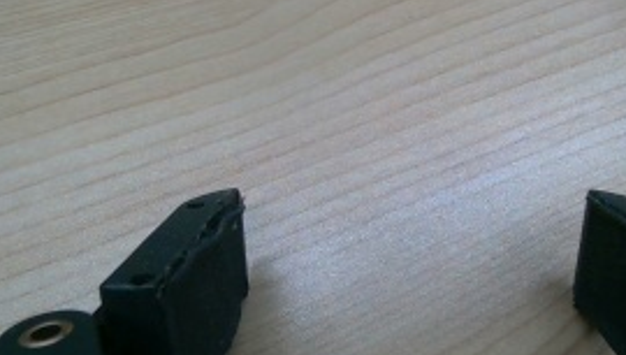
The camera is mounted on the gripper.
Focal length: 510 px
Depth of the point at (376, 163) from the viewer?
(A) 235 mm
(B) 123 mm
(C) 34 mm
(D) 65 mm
B
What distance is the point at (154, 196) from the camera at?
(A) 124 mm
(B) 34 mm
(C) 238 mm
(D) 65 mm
A
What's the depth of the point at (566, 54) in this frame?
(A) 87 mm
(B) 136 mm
B
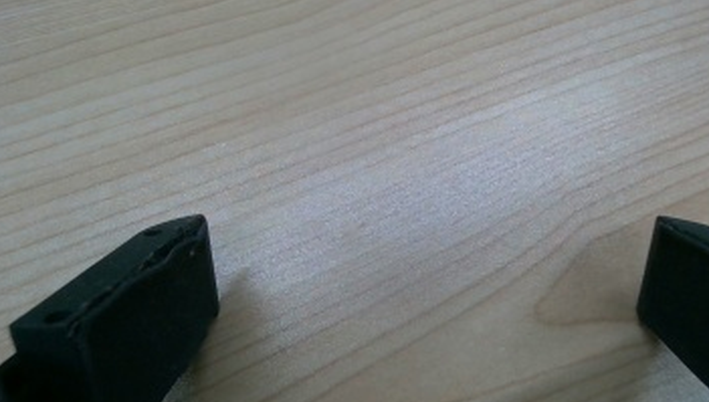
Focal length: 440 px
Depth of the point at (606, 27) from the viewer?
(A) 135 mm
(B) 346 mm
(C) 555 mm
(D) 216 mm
A
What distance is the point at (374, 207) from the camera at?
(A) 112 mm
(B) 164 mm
A
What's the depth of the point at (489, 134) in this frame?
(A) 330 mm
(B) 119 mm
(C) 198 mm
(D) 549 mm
B
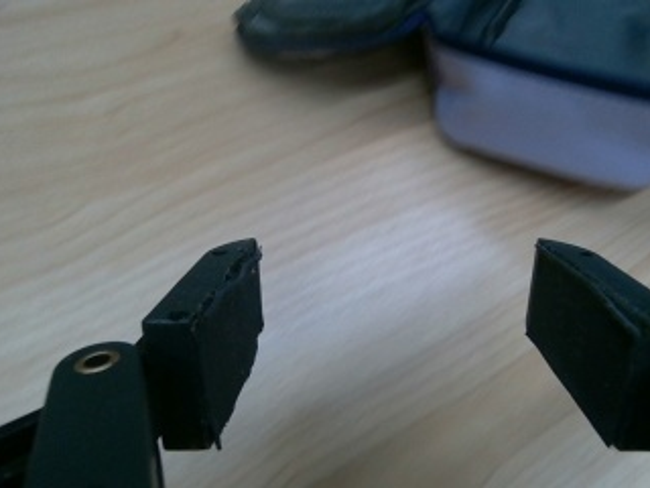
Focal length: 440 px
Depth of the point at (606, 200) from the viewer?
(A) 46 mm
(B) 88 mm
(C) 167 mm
C
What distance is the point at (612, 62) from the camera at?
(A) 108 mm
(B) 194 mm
B
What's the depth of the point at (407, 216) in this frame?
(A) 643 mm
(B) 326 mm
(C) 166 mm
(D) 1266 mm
C
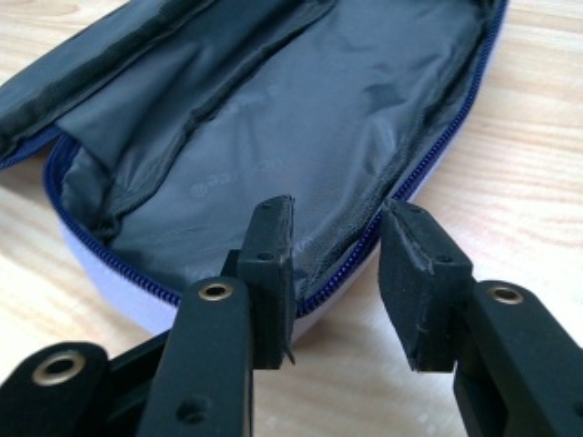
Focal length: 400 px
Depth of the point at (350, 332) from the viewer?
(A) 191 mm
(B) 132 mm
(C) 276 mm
B
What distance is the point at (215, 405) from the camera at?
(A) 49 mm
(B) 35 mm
A
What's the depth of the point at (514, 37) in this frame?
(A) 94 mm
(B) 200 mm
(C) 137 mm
B
